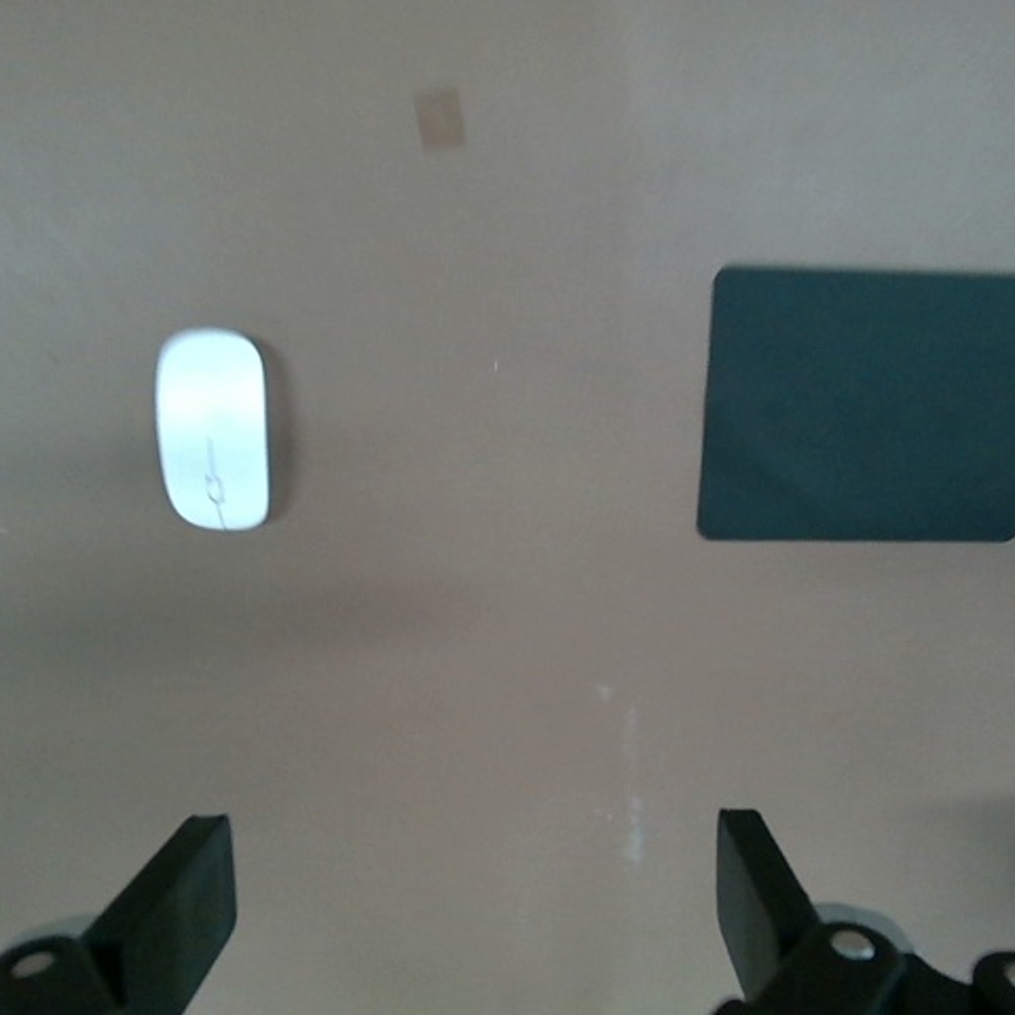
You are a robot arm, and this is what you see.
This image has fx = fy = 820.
For a 4 inches opening, is the mouse narrow enough?

yes

Could you tell me how long the mouse is in the real world?

4.5 inches

